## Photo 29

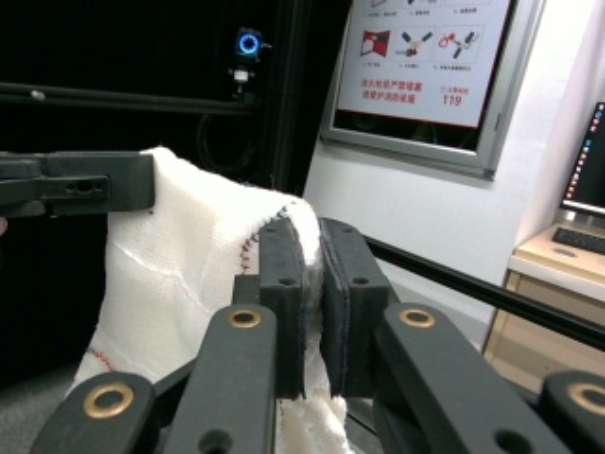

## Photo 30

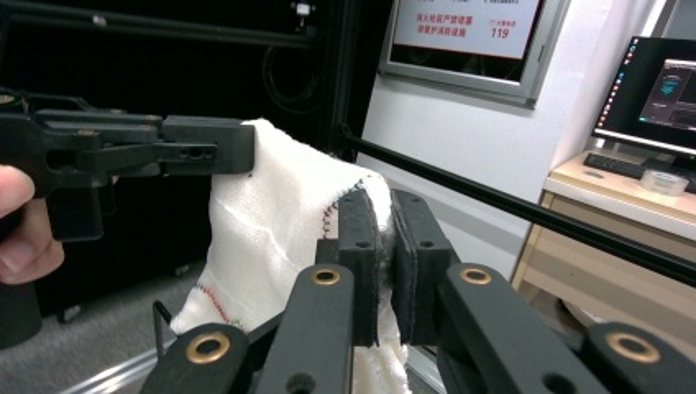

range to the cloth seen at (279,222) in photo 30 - 163 mm.
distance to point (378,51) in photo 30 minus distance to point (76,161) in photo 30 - 1317 mm.
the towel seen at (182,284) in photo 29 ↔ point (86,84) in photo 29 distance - 1038 mm.
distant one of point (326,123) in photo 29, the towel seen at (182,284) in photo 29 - Point (326,123) in photo 29.
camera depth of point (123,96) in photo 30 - 983 mm.
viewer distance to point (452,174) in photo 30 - 1041 mm.
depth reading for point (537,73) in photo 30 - 1065 mm.
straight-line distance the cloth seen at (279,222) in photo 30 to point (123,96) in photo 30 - 1051 mm.
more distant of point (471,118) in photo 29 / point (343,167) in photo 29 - Point (343,167) in photo 29.
